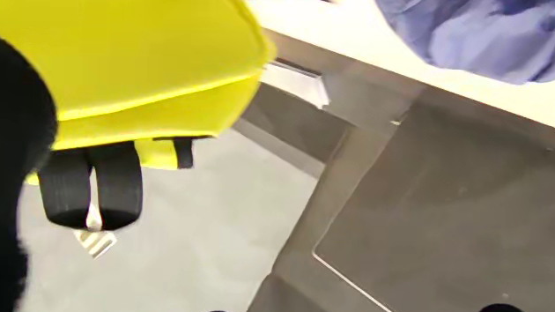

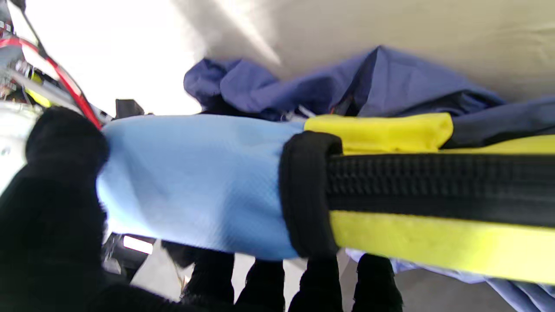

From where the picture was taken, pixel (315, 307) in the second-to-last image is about 535 millimetres away.
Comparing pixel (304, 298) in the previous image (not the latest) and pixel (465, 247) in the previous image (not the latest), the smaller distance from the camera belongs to pixel (465, 247) in the previous image (not the latest).
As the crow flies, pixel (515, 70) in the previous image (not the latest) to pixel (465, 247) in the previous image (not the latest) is 270 millimetres.
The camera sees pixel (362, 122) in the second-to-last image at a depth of 573 millimetres.
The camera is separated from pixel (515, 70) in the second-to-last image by 222 millimetres.
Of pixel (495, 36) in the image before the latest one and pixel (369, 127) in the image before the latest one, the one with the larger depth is pixel (369, 127) in the image before the latest one.
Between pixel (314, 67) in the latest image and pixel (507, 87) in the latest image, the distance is 116 millimetres.
